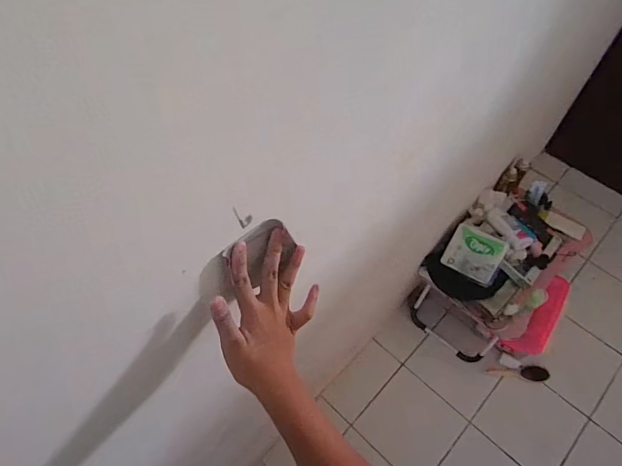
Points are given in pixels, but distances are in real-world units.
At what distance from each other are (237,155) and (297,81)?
35.8cm

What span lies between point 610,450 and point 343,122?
158.3cm

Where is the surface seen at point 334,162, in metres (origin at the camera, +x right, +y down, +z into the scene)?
(0.095, -0.276, 1.594)

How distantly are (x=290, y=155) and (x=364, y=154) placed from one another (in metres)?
0.293

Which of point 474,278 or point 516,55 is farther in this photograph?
point 516,55

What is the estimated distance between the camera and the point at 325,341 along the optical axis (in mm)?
1671

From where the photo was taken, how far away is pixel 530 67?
1.542 m

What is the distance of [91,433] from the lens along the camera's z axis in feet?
1.334

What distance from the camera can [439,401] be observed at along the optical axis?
152.2 cm

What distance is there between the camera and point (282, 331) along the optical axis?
17.62 inches

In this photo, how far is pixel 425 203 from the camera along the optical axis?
159.9cm

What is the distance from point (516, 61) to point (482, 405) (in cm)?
133.9

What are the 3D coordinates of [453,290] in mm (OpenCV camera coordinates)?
(502, 206, 1358)

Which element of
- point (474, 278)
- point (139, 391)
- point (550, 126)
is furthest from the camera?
point (550, 126)

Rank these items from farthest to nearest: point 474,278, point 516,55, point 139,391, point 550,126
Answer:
point 550,126 > point 516,55 > point 474,278 > point 139,391

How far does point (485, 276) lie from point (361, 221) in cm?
55.3

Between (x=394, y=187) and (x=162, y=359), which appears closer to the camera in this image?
(x=162, y=359)

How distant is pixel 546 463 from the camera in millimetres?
1381

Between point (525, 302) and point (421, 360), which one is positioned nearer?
point (525, 302)

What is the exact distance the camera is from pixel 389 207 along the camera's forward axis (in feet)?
5.279

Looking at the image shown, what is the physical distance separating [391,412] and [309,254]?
762 mm

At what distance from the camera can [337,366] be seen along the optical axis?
1.663 m

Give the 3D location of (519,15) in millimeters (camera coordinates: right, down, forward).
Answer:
(777, -802, 1515)
